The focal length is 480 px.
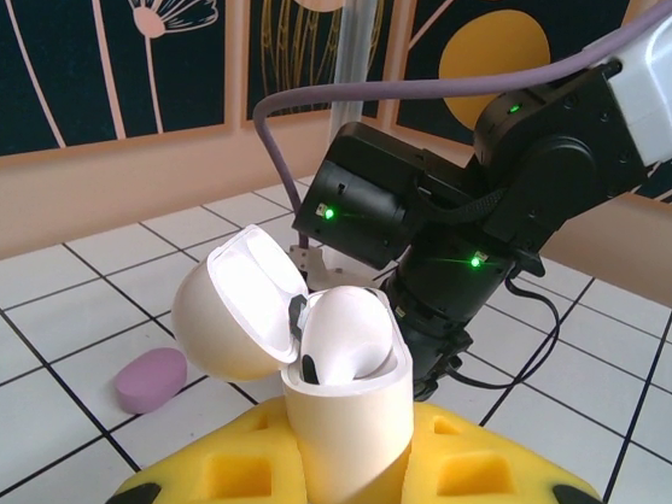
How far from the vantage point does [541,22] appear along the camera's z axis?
2.214ft

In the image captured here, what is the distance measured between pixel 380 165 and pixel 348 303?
18.3cm

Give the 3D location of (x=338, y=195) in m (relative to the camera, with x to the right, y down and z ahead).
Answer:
(0.001, -0.029, 0.252)

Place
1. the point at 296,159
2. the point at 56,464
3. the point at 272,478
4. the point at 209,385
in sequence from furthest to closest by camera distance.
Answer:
the point at 296,159, the point at 209,385, the point at 56,464, the point at 272,478

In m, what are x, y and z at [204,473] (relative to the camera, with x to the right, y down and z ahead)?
(-0.019, 0.032, 0.067)

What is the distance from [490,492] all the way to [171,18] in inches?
25.87

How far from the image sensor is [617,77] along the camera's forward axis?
205 millimetres

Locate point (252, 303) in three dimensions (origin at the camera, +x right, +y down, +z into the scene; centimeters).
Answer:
(-1.3, 0.8, 7.5)

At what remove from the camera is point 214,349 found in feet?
0.235

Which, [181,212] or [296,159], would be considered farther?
[296,159]

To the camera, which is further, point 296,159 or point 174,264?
point 296,159

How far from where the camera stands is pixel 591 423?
41.3cm

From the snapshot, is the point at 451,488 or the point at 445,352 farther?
the point at 445,352

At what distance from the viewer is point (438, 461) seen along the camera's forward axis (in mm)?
70

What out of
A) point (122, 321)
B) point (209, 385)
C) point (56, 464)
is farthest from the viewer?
point (122, 321)

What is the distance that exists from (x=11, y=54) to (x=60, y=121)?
79 mm

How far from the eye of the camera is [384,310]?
0.262 ft

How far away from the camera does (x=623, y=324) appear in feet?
1.839

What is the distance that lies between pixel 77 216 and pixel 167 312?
0.213 metres

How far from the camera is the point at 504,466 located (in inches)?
2.68

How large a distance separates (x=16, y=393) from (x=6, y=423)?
0.101 feet

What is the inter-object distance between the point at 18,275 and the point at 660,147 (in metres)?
0.573

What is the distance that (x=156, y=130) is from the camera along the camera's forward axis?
633 millimetres
